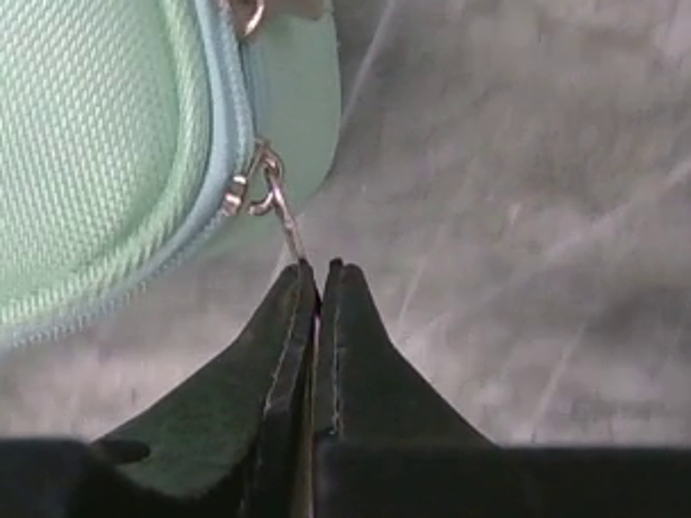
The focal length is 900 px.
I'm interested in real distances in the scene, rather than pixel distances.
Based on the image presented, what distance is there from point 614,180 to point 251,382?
0.477 ft

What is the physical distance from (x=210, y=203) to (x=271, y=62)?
2.4 centimetres

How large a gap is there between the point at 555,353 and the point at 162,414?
0.504 feet

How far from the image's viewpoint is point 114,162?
0.434 feet

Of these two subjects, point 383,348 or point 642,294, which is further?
point 642,294

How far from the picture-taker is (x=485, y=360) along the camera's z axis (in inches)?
8.95

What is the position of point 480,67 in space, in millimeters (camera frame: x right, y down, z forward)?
(33, -47, 217)

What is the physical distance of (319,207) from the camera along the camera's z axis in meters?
0.230

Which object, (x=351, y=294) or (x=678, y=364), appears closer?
(x=351, y=294)

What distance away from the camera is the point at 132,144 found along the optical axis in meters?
0.131

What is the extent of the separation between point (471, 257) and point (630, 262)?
0.126 ft

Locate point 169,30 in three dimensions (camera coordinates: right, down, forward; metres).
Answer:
(-0.026, -0.033, 0.128)

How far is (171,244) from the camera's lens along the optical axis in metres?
0.138

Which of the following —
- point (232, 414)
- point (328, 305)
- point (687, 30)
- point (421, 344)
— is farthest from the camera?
point (421, 344)

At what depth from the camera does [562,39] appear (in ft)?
0.697

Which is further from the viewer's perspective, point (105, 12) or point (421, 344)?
point (421, 344)

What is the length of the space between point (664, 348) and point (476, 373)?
0.046 metres

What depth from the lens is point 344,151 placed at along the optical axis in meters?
0.227

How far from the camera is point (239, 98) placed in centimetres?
13.0

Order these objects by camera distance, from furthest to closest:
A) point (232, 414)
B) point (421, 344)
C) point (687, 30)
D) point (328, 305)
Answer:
point (421, 344) > point (687, 30) > point (328, 305) > point (232, 414)

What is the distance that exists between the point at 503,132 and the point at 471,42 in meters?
0.024

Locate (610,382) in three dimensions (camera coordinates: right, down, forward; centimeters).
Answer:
(6.5, 3.0, 22.2)

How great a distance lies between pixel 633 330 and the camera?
21.9 cm
